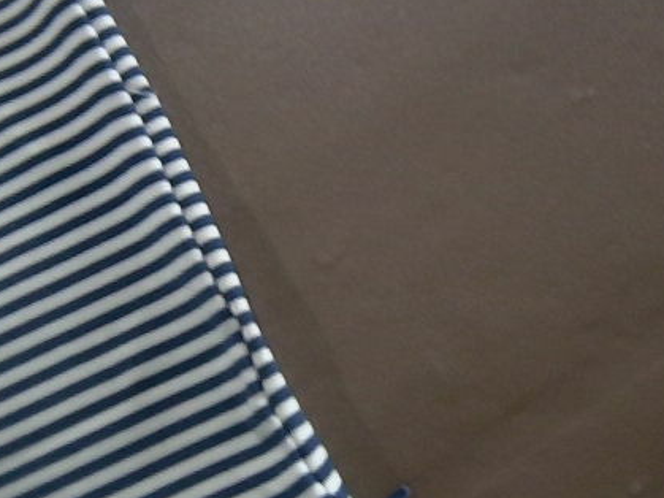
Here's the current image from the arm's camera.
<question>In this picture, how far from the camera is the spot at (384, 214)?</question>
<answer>17.7 cm.</answer>
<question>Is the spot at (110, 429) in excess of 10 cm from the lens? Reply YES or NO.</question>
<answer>YES.</answer>
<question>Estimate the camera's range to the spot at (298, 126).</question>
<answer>18.4 cm.</answer>
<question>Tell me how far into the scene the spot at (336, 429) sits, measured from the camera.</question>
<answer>17.1 cm.</answer>
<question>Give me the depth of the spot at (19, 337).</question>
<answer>18.5 cm.</answer>
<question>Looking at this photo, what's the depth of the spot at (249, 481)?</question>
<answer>16.5 cm.</answer>
